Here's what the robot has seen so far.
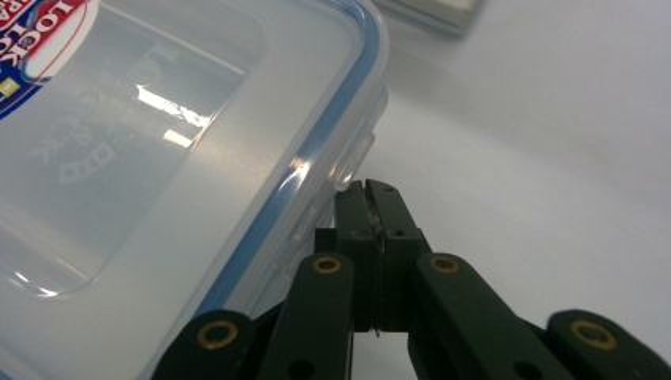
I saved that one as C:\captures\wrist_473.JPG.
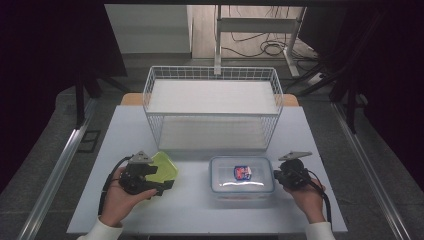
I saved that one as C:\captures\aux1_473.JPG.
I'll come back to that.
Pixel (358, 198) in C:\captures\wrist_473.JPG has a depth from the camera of 10.3 cm.
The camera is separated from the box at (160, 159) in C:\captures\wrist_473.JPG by 15.6 cm.
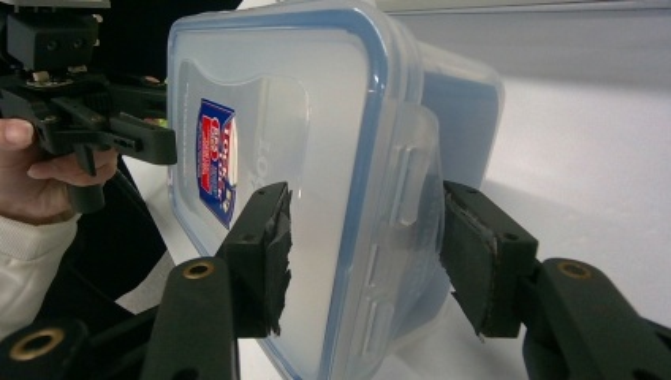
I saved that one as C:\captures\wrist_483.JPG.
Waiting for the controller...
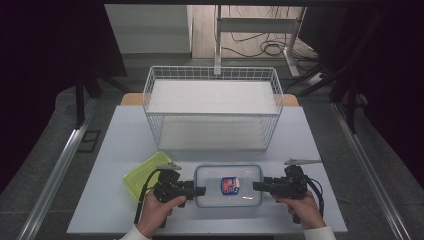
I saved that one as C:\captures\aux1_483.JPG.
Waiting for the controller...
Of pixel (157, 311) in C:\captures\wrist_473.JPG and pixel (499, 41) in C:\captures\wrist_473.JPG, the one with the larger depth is pixel (499, 41) in C:\captures\wrist_473.JPG.
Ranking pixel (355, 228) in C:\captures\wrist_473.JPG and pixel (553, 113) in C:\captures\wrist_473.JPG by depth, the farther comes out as pixel (553, 113) in C:\captures\wrist_473.JPG.
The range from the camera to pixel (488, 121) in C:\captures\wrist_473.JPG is 16.1 cm.
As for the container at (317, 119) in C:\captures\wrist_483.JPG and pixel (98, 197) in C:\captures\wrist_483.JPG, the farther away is pixel (98, 197) in C:\captures\wrist_483.JPG.
